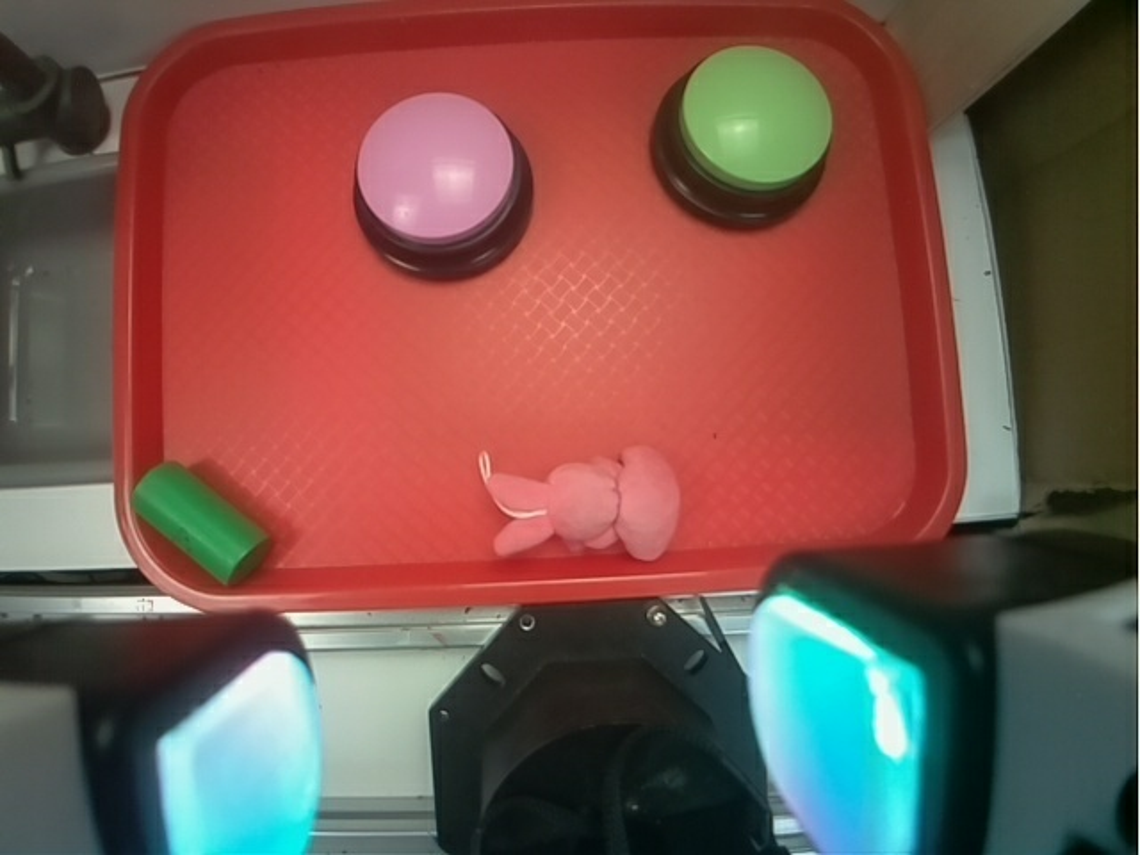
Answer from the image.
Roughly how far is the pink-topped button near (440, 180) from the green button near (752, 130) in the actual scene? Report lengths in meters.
Taking depth into account, the pink-topped button near (440, 180) and the green button near (752, 130) are 0.139 meters apart.
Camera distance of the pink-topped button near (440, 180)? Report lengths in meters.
Relative to the camera, the pink-topped button near (440, 180) sits at a depth of 0.252 meters.
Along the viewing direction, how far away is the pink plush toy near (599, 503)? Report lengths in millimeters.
The estimated depth of the pink plush toy near (599, 503) from the camera is 249 millimeters.
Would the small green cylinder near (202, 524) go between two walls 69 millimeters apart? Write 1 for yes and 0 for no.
1
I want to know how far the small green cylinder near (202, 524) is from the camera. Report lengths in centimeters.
The camera is separated from the small green cylinder near (202, 524) by 25.7 centimeters.
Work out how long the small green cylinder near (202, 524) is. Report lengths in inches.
In the real world, the longest dimension of the small green cylinder near (202, 524) is about 2.6 inches.
